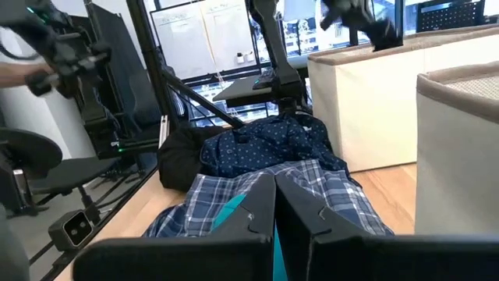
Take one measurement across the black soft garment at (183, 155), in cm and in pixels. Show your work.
Physical span ≈ 16.1 cm
Endpoints: (166, 187), (198, 128)
Apparent span = sqrt((198 - 166)^2 + (187 - 128)^2) = 67 px
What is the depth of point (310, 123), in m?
0.503
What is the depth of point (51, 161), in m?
1.288
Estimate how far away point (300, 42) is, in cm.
338.7
